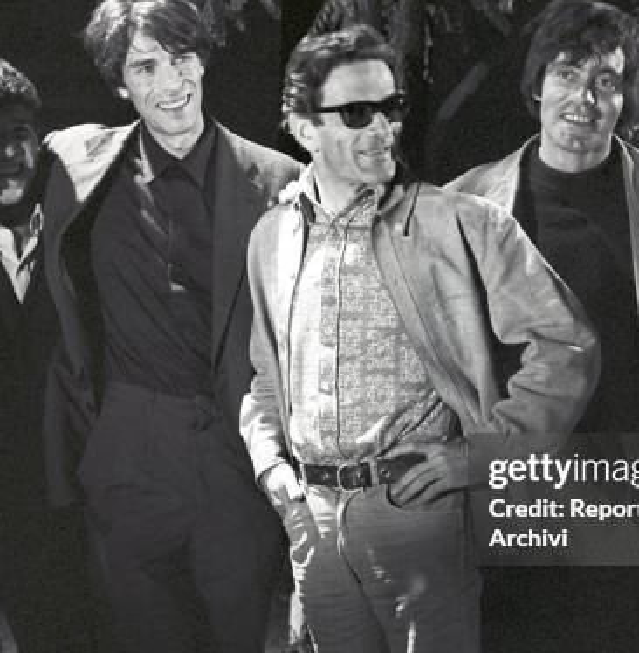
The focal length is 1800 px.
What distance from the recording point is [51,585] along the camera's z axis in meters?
4.38

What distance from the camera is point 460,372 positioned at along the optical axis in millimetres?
3779

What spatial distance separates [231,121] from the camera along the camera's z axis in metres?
4.31

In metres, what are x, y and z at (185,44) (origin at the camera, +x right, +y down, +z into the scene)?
(-0.32, -0.67, 4.29)

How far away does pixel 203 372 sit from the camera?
418cm

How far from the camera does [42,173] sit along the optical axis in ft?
14.3

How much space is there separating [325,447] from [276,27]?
1.21 m

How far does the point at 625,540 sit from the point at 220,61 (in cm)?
148

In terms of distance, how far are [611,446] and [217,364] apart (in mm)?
931

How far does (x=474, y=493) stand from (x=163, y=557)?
804 mm

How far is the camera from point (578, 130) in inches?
164

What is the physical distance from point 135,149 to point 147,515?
2.85ft

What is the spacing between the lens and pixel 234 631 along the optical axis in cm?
420

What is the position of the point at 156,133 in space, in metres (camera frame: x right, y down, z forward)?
(-0.39, -0.46, 4.29)

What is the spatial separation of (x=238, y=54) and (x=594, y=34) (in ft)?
2.77

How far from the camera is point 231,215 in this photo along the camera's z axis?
4236 millimetres

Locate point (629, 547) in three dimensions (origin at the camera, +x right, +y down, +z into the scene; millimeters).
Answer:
(719, 513, 4150)

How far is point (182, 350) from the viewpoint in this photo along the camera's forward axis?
4190 mm

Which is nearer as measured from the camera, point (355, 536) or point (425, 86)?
point (355, 536)
